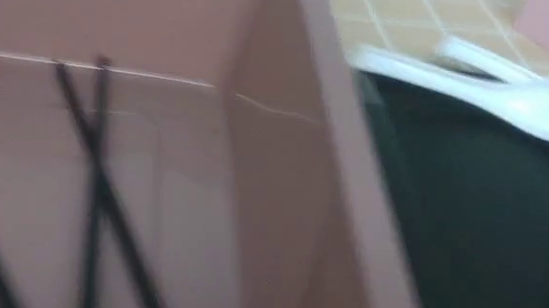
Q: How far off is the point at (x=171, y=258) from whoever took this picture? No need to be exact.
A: 14in or so.
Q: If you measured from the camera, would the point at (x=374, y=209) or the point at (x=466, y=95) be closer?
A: The point at (x=374, y=209), it seems.
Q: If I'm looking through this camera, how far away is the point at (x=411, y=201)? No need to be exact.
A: Depth: 17in.
